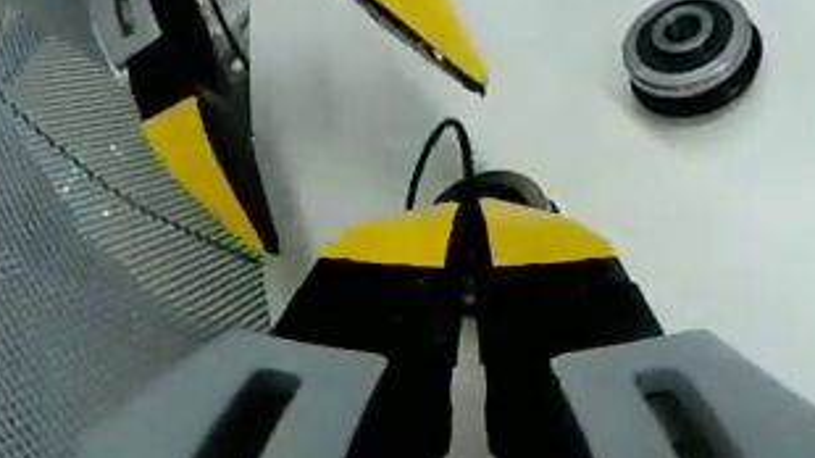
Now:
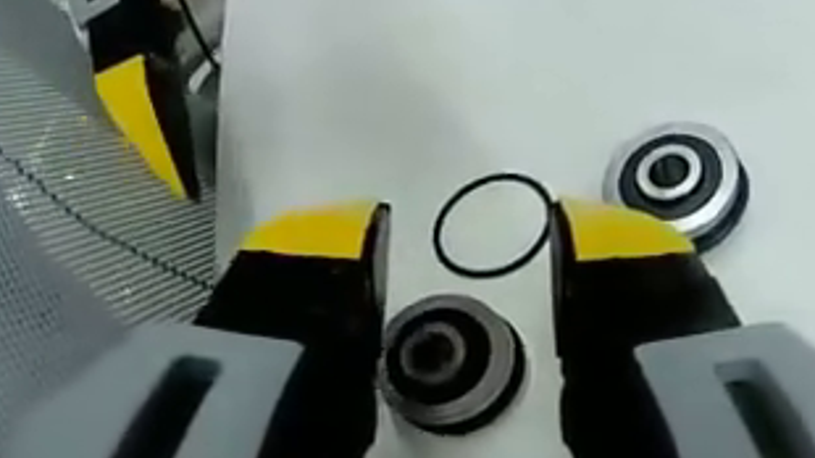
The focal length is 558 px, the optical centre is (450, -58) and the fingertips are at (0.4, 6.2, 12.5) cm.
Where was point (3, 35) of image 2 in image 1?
[37, 16]
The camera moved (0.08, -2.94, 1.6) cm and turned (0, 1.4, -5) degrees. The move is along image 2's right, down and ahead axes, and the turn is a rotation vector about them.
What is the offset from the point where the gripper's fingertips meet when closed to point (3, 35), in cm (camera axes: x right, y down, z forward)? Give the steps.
Match in image 1: (37, 16)
Lens distortion: too large to triangulate
Depth by eye ≈ 21.7 cm
Right of the camera ≈ -23.1 cm
Down from the camera ≈ 4.8 cm
Offset = (right, down, depth) - fingertips = (-23.1, 4.8, 21.7) - (0.4, 6.2, 12.5) = (-23.5, -1.4, 9.2) cm
Would the fingertips close on that exact spot? no
